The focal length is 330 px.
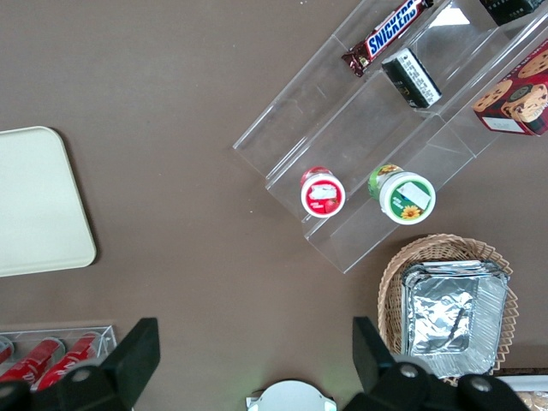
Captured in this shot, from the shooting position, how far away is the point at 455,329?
23.16 inches

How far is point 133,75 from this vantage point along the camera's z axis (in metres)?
0.54

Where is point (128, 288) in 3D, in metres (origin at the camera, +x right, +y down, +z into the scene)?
(-0.294, 0.162, 0.647)

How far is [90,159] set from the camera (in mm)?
581

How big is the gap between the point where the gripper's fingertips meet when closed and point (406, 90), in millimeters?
373

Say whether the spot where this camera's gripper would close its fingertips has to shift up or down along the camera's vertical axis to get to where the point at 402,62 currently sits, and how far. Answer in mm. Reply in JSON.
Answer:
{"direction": "up", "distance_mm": 226}

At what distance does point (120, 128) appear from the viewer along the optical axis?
566 mm

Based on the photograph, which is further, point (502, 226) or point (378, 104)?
point (502, 226)

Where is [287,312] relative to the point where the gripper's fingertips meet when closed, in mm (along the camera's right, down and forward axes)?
(28, 156, 496)

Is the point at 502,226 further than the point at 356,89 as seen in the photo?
Yes

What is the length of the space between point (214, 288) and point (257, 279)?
3.42 inches

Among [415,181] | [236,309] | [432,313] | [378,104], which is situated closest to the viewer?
[415,181]

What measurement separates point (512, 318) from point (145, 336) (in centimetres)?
66.0

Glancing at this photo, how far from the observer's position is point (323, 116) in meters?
0.55

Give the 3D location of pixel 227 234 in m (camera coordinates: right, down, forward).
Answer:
(-0.094, 0.052, 0.611)

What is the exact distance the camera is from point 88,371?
0.321 feet

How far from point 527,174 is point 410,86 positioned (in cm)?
32.6

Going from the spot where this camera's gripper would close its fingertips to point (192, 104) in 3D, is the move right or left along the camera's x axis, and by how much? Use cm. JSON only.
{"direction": "left", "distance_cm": 13.4}

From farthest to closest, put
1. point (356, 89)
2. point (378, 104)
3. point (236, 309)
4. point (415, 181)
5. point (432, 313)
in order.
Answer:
point (236, 309) → point (432, 313) → point (356, 89) → point (378, 104) → point (415, 181)

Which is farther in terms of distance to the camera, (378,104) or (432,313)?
(432,313)

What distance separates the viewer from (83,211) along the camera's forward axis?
605mm

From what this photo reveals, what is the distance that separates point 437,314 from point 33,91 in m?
0.80

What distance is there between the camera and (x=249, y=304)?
64.9cm

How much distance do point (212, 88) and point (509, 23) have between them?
16.74 inches

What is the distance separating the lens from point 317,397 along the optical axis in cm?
68.0

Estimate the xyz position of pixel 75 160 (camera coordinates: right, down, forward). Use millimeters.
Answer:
(-360, -81, 583)

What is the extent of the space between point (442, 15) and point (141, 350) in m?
0.57
